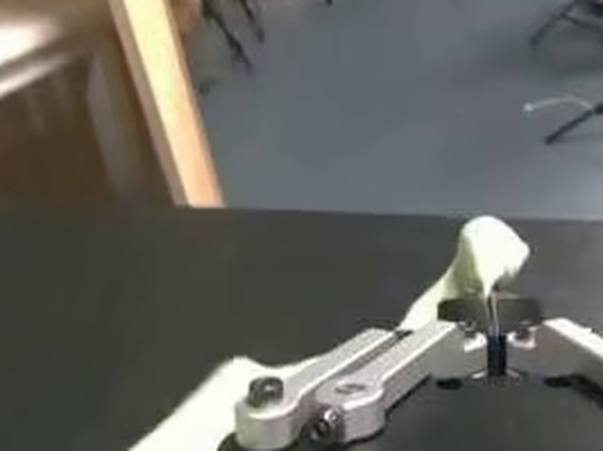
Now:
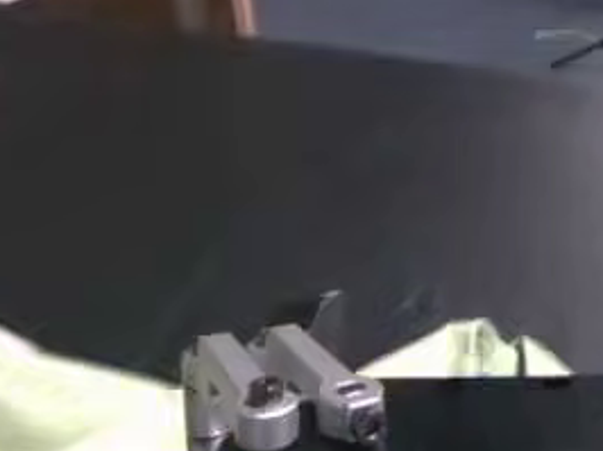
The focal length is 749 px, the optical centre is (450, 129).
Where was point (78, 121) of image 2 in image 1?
out of view
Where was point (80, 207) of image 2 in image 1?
out of view
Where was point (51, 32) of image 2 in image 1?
out of view
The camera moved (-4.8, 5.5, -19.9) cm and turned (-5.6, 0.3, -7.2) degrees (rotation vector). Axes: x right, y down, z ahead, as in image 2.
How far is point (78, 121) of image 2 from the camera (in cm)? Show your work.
Same point in image 1: out of view, so can't triangulate
Estimated depth ≈ 52.0 cm
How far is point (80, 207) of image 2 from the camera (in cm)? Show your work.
Same point in image 1: out of view, so can't triangulate
Estimated depth ≈ 43.6 cm
